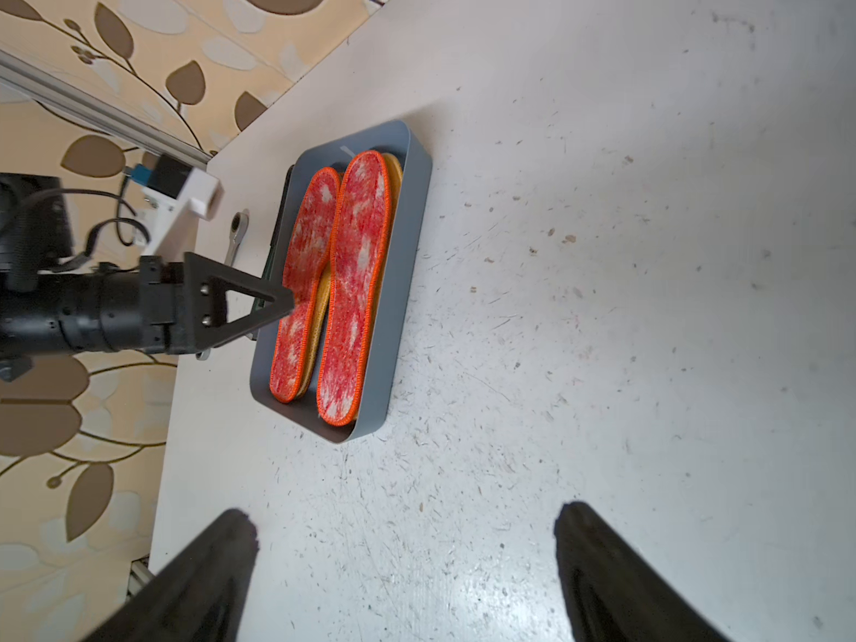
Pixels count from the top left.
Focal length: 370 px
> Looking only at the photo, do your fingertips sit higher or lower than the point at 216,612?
Higher
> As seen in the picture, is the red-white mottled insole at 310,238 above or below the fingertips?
Above
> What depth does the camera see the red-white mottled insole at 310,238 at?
39.3 centimetres
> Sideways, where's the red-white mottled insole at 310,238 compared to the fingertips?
Left by 9.6 centimetres
